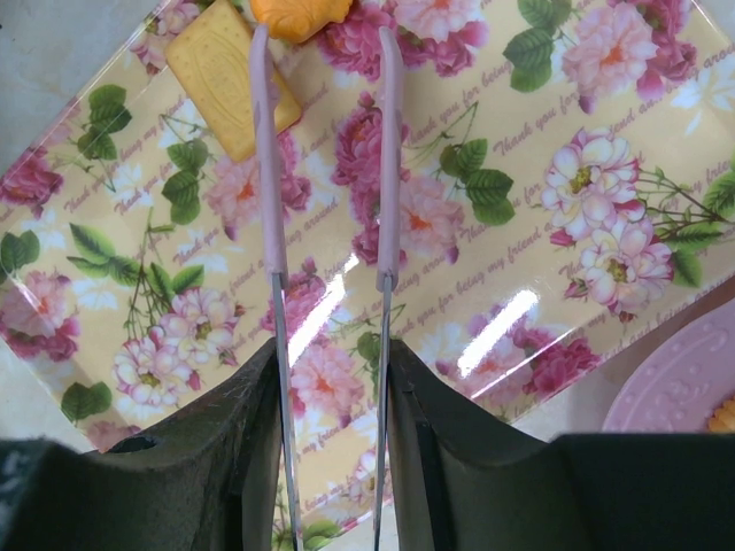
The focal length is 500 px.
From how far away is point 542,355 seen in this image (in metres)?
0.203

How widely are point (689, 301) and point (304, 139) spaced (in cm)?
15.7

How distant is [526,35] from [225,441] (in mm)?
179

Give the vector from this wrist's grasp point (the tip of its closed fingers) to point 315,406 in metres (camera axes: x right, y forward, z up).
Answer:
(-0.014, 0.070, -0.037)

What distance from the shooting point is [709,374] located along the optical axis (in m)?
0.190

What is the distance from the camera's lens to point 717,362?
189 millimetres

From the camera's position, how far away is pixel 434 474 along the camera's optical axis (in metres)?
0.070

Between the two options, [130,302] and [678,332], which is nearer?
[678,332]

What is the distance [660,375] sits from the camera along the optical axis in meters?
0.186

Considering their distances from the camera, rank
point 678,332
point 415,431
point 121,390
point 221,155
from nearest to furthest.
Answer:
point 415,431 → point 678,332 → point 221,155 → point 121,390

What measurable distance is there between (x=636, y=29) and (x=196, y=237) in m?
0.189

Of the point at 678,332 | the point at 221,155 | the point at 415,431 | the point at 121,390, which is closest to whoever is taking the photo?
the point at 415,431

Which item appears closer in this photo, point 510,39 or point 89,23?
point 510,39

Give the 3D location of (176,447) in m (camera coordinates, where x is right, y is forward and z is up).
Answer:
(-0.027, 0.068, -0.024)

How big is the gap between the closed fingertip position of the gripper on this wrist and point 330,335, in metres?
0.064

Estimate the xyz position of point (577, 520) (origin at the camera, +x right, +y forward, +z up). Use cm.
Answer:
(1.5, 3.6, -1.8)

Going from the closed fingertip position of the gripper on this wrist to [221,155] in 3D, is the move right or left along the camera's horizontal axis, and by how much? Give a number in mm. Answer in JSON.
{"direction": "left", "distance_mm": 53}

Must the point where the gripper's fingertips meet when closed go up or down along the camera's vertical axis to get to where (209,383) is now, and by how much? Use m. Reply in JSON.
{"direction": "down", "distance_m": 0.028}

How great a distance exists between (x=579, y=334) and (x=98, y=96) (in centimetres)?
22.0

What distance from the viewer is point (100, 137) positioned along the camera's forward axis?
0.215 m

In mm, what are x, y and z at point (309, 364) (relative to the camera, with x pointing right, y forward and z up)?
(-25, 216, -39)

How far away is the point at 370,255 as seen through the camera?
0.204 meters

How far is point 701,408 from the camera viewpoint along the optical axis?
194 mm

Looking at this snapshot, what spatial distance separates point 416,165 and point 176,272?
114mm

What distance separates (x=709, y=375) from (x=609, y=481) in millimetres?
195

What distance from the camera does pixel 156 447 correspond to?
68mm

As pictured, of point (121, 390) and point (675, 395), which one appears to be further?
point (121, 390)
